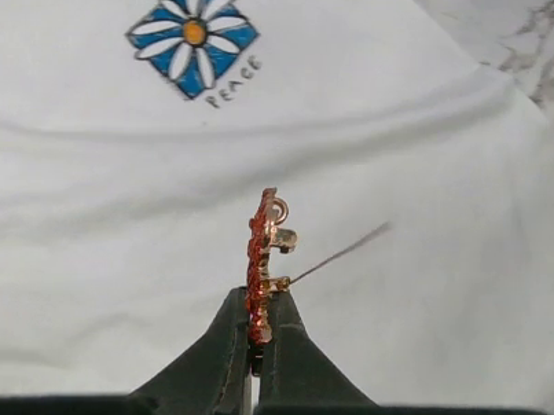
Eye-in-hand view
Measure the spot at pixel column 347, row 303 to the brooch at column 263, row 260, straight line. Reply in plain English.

That's roughly 0.258 meters.

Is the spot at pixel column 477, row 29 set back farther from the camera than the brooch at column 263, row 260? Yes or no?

Yes

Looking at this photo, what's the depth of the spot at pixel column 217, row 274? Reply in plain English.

That's 0.363 meters.

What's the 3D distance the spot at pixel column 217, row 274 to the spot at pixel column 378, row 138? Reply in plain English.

I get 0.156 meters.

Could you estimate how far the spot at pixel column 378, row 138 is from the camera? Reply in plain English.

0.402 meters or so.

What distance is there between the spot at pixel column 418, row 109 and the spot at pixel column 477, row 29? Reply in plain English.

It comes to 0.095 meters.

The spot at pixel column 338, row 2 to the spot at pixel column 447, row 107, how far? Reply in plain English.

They're about 0.117 meters apart.

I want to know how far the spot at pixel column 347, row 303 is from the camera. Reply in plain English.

Depth: 0.374 meters.

